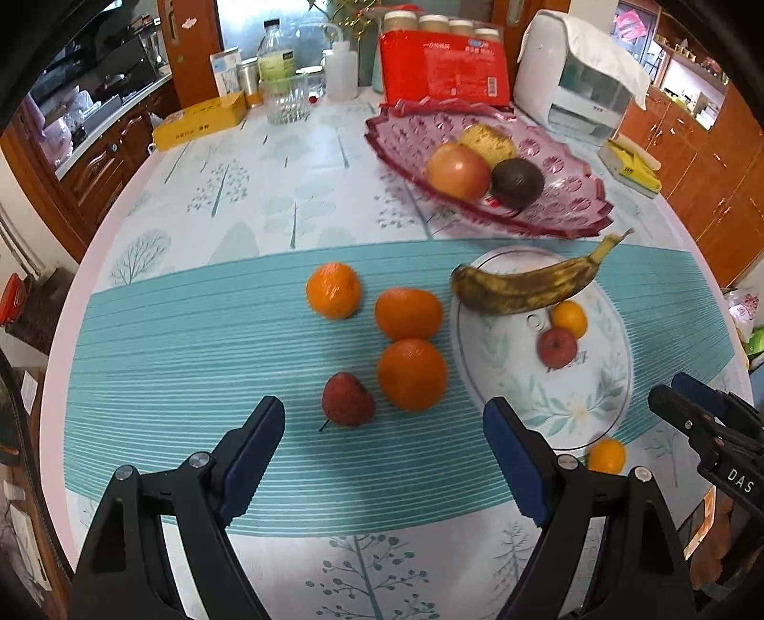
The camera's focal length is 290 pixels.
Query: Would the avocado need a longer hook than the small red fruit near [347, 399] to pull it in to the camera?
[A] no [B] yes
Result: [B] yes
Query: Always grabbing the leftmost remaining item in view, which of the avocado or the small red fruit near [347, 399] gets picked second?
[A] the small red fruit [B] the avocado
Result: [B] the avocado
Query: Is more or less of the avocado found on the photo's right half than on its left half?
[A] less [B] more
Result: [B] more
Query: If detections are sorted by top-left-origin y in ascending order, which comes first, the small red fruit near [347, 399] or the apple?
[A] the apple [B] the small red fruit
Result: [A] the apple
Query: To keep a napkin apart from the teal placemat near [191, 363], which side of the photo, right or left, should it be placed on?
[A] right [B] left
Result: [A] right
